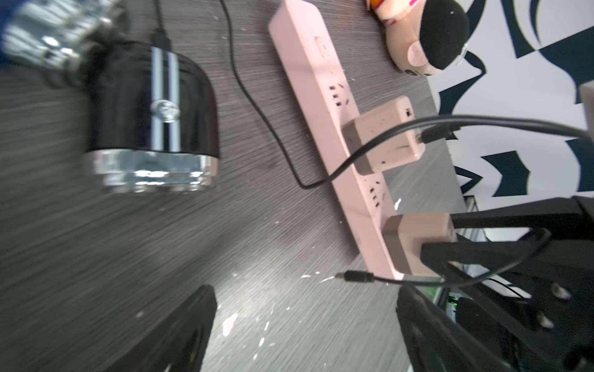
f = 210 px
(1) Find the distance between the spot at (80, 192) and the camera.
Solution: around 9.9 centimetres
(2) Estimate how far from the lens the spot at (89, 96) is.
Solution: around 9.0 centimetres
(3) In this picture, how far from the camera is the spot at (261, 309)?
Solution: around 14.7 centimetres
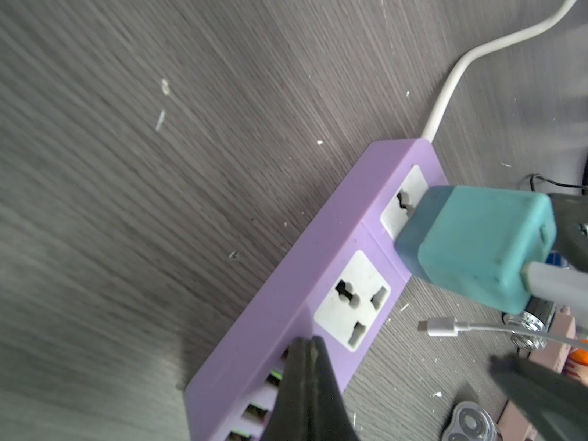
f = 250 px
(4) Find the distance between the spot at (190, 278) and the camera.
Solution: around 10.1 centimetres
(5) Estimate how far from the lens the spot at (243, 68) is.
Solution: around 9.7 centimetres
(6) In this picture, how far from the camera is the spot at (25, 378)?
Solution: around 8.1 centimetres
